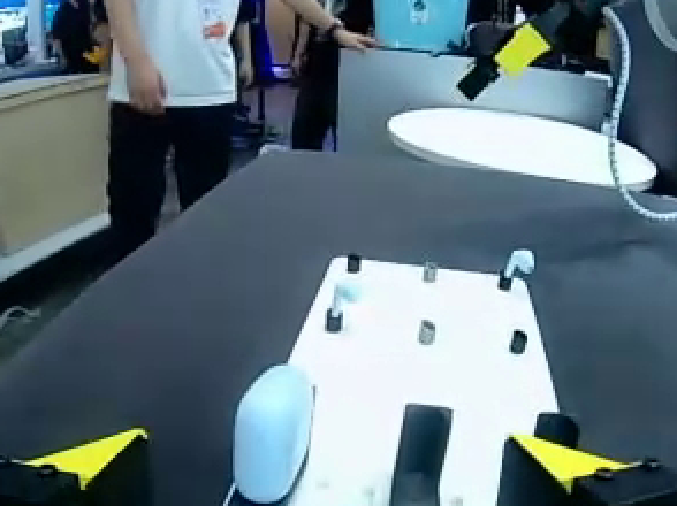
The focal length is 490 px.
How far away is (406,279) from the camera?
0.37 m

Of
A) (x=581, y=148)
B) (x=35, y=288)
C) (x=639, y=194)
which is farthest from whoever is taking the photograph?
(x=35, y=288)

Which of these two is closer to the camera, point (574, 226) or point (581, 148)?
point (574, 226)

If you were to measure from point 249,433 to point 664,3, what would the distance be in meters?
0.55

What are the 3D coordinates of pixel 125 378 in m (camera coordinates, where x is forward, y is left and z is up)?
(0.259, 0.125, -0.074)

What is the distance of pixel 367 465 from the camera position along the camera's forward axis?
0.673 feet

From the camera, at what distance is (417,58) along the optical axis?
4.443 feet

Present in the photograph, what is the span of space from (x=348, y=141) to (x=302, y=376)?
4.492ft

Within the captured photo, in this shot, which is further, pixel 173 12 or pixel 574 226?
pixel 173 12

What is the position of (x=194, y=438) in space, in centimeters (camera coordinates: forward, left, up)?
(22.3, 7.2, -9.3)

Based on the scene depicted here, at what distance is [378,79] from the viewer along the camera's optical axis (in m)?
1.40

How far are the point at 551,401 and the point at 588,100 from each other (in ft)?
4.51

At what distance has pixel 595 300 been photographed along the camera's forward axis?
0.36 meters

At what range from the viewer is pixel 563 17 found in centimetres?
31.1

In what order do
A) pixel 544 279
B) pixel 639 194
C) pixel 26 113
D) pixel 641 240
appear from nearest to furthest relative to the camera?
1. pixel 544 279
2. pixel 641 240
3. pixel 639 194
4. pixel 26 113

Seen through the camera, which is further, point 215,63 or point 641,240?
point 215,63

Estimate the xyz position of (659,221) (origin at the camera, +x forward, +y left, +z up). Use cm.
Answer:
(54.1, -42.6, 4.3)

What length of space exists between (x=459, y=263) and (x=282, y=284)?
0.16m

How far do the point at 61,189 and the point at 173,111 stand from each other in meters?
0.66

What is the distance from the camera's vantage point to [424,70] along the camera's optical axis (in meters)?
1.37

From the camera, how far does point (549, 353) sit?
11.60 inches

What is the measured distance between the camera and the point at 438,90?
4.537 feet

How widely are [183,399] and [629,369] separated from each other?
0.925 ft
